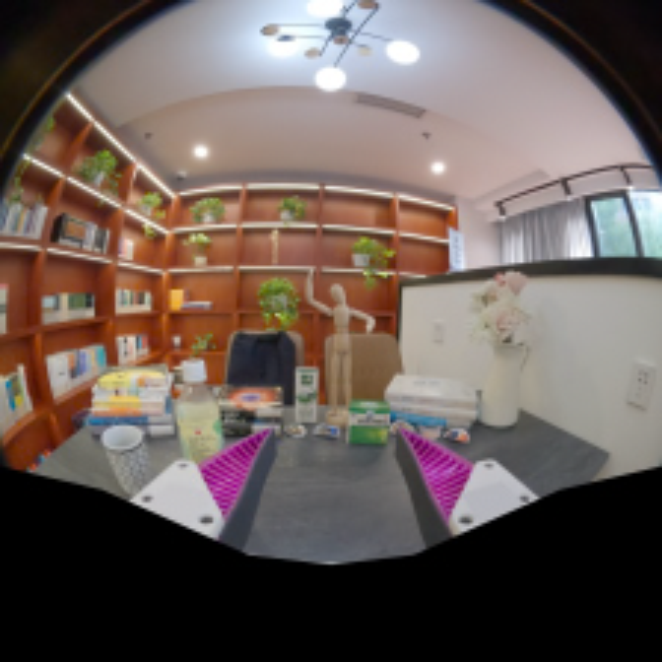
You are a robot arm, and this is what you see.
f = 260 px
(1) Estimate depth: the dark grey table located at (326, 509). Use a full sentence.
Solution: The estimated depth of the dark grey table located at (326, 509) from the camera is 1.0 feet.
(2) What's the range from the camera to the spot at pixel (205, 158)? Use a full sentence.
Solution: The camera depth at the spot at pixel (205, 158) is 5.9 feet.
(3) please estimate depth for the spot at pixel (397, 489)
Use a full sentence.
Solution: The camera is separated from the spot at pixel (397, 489) by 1.1 feet.
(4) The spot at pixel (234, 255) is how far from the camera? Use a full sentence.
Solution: The spot at pixel (234, 255) has a depth from the camera of 8.0 feet.
